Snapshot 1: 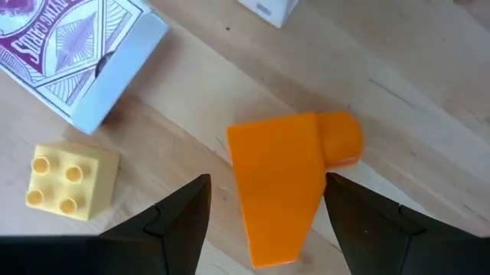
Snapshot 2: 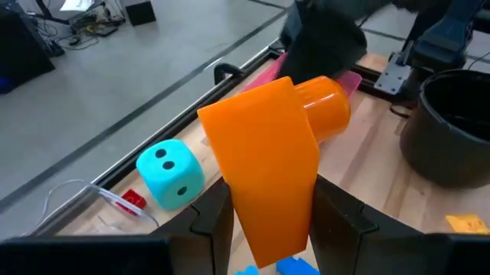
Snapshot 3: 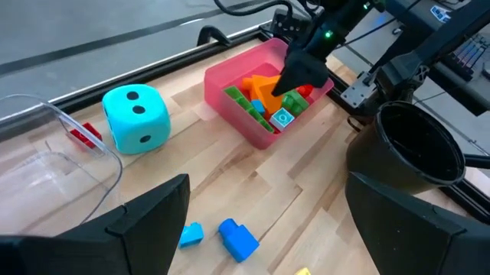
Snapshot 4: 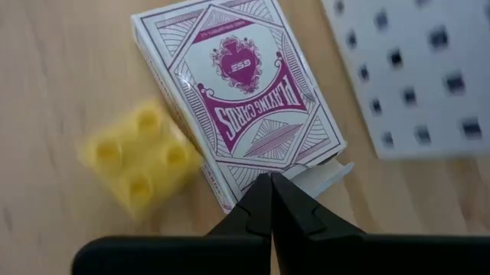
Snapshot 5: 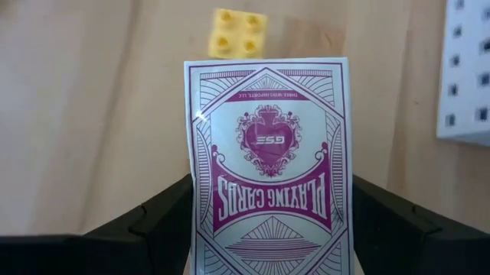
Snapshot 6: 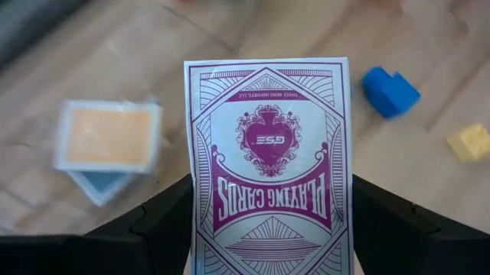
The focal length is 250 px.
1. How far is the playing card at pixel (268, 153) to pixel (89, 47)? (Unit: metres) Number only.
0.300
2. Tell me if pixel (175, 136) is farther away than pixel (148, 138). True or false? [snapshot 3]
true
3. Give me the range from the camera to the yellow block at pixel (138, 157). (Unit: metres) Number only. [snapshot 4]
0.086
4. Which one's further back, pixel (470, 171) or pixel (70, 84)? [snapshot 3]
pixel (70, 84)
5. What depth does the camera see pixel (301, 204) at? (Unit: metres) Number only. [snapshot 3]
0.441
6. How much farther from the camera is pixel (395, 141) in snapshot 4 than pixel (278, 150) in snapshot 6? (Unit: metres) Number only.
0.044
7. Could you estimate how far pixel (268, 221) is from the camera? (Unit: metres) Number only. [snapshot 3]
0.405
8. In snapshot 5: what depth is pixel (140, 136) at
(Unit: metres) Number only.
0.158
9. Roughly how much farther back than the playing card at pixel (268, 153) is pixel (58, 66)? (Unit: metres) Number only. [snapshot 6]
0.194
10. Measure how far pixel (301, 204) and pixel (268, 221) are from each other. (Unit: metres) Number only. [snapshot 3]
0.073
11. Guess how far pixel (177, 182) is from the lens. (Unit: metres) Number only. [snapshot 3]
0.095
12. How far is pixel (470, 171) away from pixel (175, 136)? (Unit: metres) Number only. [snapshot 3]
0.738
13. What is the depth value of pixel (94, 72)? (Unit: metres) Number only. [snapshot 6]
0.285
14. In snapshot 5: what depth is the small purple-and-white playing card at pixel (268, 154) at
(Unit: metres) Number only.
0.089
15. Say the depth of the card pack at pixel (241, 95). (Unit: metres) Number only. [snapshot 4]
0.106
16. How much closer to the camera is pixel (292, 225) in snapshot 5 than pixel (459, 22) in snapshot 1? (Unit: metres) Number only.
0.036
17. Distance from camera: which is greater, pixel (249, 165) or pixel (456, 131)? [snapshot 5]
pixel (456, 131)
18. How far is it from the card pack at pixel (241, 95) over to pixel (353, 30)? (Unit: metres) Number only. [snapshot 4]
0.078
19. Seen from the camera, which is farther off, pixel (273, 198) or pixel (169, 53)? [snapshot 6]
pixel (169, 53)
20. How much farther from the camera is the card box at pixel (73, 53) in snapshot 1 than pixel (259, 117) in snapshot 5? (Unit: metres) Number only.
0.021
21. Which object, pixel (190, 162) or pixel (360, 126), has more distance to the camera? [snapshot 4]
pixel (360, 126)
